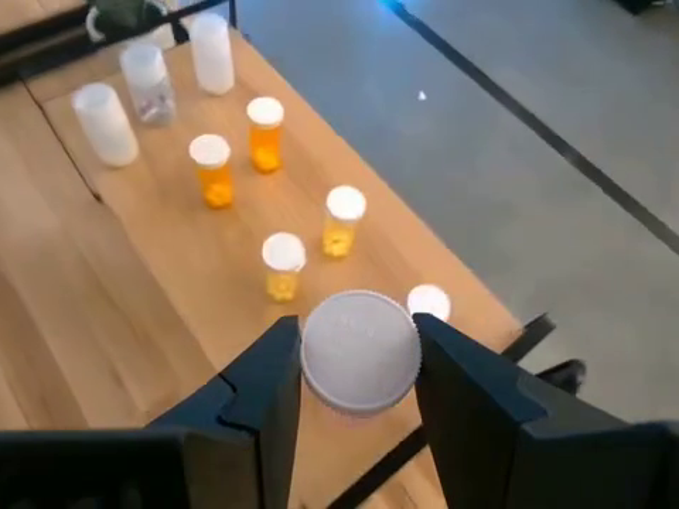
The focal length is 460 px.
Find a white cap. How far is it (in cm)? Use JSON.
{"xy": [360, 334], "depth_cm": 10.1}
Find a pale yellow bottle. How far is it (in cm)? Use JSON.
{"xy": [347, 204], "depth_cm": 30.1}
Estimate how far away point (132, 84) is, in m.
0.356
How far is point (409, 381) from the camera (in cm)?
9.7
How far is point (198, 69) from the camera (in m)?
0.394
